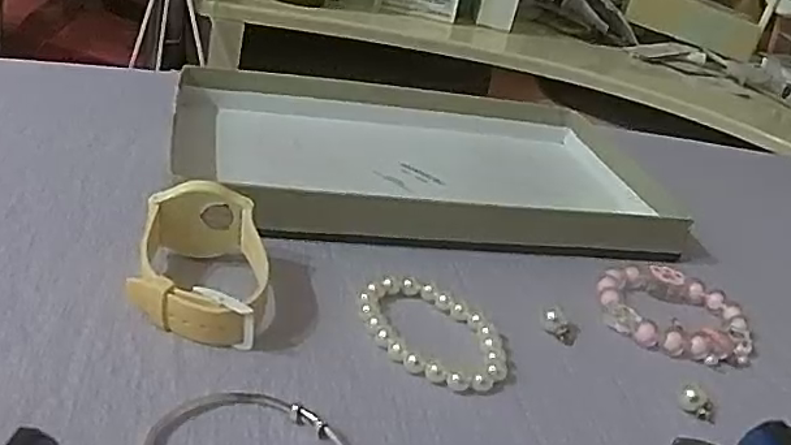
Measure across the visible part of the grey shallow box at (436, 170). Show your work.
Actual size ≈ 31.1 cm
Opposite edges: (171, 143), (667, 194)
Apparent size = √((667 − 171)² + (194 − 143)²) = 499 px
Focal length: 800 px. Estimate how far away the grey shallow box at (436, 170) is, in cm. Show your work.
Depth = focal length × actual size ÷ apparent size = 800 × 31.1 ÷ 499 = 49.9 cm
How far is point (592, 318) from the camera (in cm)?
38.5
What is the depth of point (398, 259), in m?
0.401
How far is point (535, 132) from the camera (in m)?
0.608
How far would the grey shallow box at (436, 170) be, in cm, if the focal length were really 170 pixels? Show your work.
Depth = focal length × actual size ÷ apparent size = 170 × 31.1 ÷ 499 = 10.6 cm
